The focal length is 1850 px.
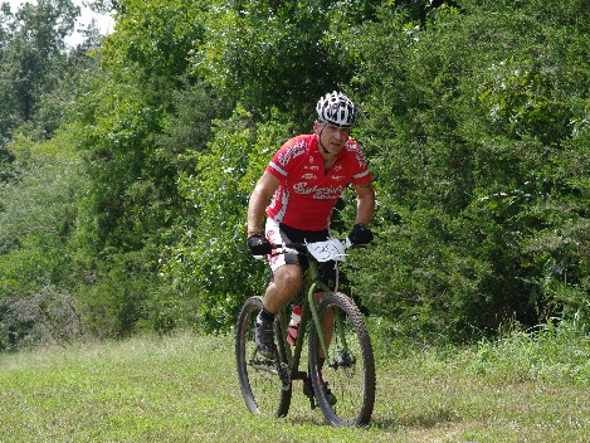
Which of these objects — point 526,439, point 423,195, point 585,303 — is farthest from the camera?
point 423,195

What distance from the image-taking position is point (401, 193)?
21.7 meters

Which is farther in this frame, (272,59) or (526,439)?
(272,59)

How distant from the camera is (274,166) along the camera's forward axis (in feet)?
44.2

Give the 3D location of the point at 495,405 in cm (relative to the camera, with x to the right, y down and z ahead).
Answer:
(149, 137, 1377)

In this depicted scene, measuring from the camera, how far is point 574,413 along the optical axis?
12.8 meters

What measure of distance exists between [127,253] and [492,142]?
1710 inches

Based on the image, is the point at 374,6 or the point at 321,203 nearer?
the point at 321,203

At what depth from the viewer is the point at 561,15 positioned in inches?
747

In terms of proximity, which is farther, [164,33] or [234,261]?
[164,33]

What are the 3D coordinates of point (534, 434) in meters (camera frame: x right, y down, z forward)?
(1.50, 1.34, 11.57)

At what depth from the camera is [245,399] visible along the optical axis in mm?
15299

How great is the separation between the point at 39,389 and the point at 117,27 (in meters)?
40.7

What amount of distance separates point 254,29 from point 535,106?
13919mm

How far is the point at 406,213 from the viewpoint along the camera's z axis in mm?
20714

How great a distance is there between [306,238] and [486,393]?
2414mm

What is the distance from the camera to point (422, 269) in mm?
20173

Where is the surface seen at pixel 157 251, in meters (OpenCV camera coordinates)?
(-4.34, 0.93, 58.37)

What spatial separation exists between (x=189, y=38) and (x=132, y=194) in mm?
9835

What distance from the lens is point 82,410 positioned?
14793mm

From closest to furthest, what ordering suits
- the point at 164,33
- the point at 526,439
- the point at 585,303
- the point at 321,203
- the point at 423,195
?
1. the point at 526,439
2. the point at 321,203
3. the point at 585,303
4. the point at 423,195
5. the point at 164,33

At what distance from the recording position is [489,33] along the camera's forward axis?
69.2 ft

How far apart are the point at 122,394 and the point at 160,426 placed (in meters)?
3.69
